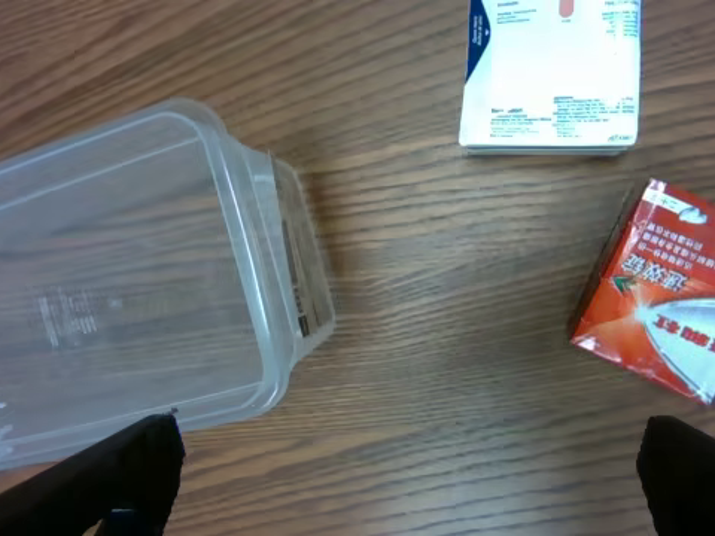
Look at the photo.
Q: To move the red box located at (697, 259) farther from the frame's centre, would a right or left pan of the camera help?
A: left
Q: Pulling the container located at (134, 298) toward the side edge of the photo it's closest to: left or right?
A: left
